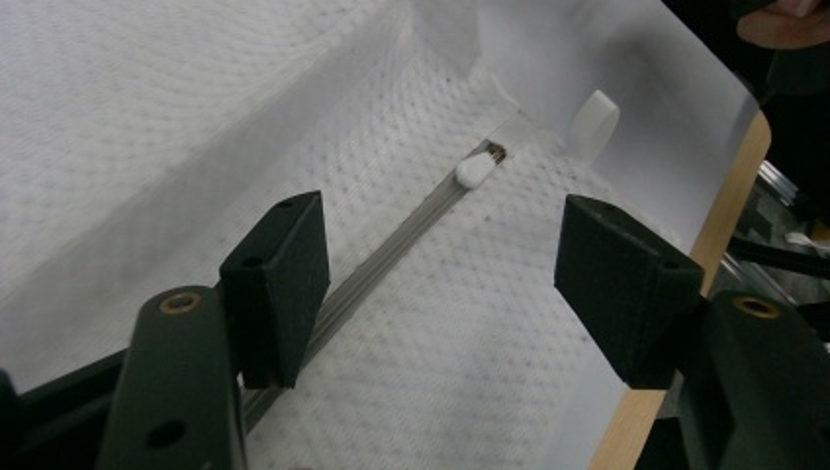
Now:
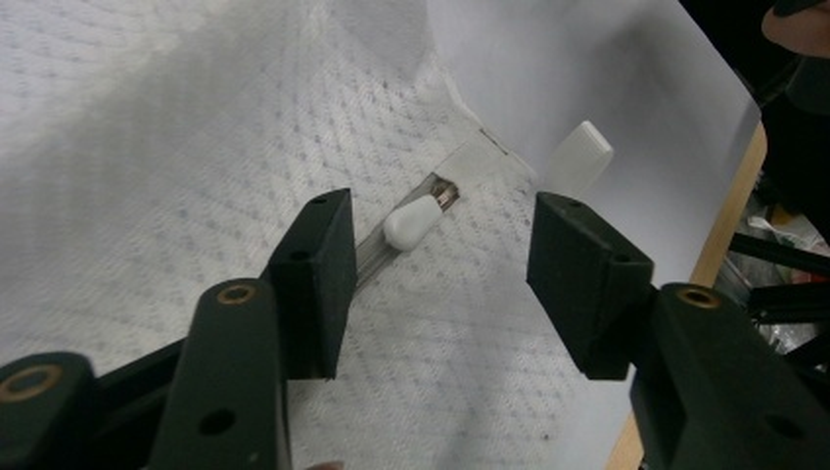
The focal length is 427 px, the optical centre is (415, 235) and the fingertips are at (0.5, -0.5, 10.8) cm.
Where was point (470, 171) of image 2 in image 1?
[514, 138]
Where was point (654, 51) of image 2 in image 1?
[656, 59]
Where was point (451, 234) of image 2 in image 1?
[503, 179]
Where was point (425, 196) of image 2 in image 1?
[483, 153]
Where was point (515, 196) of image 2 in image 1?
[548, 155]
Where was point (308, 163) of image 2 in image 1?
[399, 131]
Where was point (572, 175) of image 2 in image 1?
[589, 137]
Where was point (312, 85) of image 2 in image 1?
[400, 78]
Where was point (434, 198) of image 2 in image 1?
[489, 155]
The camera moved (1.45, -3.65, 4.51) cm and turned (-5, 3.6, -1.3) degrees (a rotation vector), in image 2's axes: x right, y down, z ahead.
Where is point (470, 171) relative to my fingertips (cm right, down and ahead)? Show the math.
In image 1: (514, 138)
Lens distortion: small
With the camera's turn undone = (514, 138) rotated by (5, -3.6, 1.3) degrees = (491, 101)
Shift in y = 101 - 171 = -70 px
Pixels from centre = 101 - 235 = -134 px
Depth = (focal length * move down - pixels from centre * move ahead) / shift = (427 * (-3.65) - (-134) * 4.51) / (-70) = (-1558.55 - (-604.34)) / (-70) = -954.21 / (-70) = 13.6 cm
Right of the camera = (x - centre x) * depth / focal length = (470 - 415) * 13.6 / 427 = 1.8 cm
Down from the camera = (y - centre y) * depth / focal length = (171 - 235) * 13.6 / 427 = -2.0 cm
From the fingertips = (right, down, depth) - fingertips = (1.8, -2.0, 13.6) - (0.5, -0.5, 10.8) = (1.3, -1.5, 2.8) cm
Would the fingertips close on that exact spot? no
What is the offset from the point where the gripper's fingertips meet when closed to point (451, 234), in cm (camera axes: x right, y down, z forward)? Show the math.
In image 1: (503, 179)
Lens distortion: small
With the camera's turn undone = (503, 179) rotated by (5, -3.6, 1.3) degrees = (478, 143)
Shift in y = 143 - 234 = -91 px
Pixels from centre = 143 - 235 = -92 px
Depth = (focal length * move down - pixels from centre * move ahead) / shift = (427 * (-3.65) - (-92) * 4.51) / (-91) = (-1558.55 - (-414.92)) / (-91) = -1143.63 / (-91) = 12.6 cm
Right of the camera = (x - centre x) * depth / focal length = (451 - 415) * 12.6 / 427 = 1.1 cm
Down from the camera = (y - centre y) * depth / focal length = (234 - 235) * 12.6 / 427 = 0.0 cm
From the fingertips = (right, down, depth) - fingertips = (1.1, 0.0, 12.6) - (0.5, -0.5, 10.8) = (0.6, 0.5, 1.8) cm
Would the fingertips close on that exact spot? no
